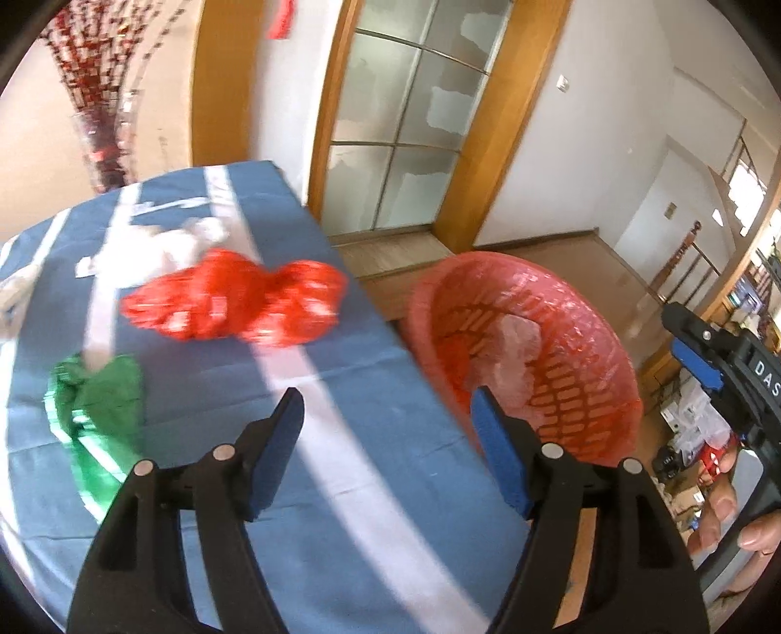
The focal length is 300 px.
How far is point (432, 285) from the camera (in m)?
0.269
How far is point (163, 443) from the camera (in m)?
0.117
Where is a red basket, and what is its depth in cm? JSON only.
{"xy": [586, 397], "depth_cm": 31.1}
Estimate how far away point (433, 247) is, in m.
1.716
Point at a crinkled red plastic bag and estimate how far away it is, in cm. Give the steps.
Pixel: (305, 293)
Edge pixels: (278, 347), (324, 263)
Size in the image = √((324 − 278)² + (347 − 263)²) = 96 px
Actual size ≈ 5.8 cm
Depth = focal length × actual size ÷ size in the image = 300 × 5.8 ÷ 96 = 18.1 cm
